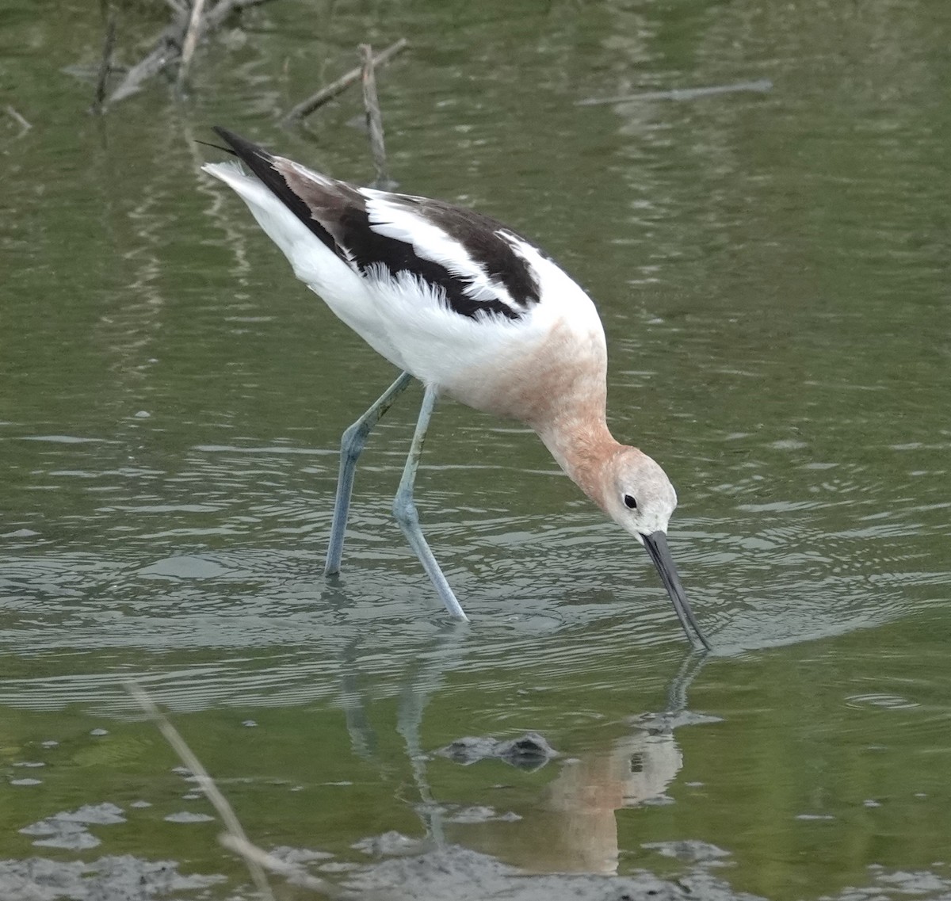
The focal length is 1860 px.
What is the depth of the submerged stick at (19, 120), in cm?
1350.0
